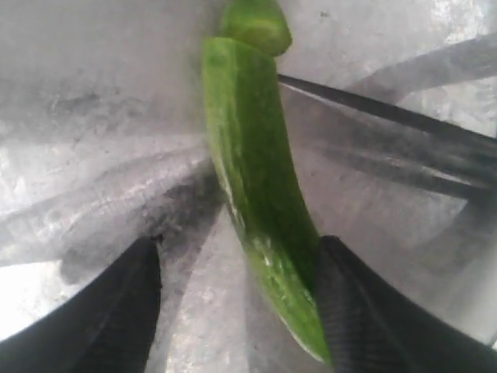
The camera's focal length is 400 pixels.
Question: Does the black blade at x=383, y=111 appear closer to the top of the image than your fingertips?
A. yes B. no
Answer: A

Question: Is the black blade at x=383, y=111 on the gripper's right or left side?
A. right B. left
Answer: A

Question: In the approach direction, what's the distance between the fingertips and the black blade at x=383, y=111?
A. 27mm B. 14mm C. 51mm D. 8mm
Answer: C

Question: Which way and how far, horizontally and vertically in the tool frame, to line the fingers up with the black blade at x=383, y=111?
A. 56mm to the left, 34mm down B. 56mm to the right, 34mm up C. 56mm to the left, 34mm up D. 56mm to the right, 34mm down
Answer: B

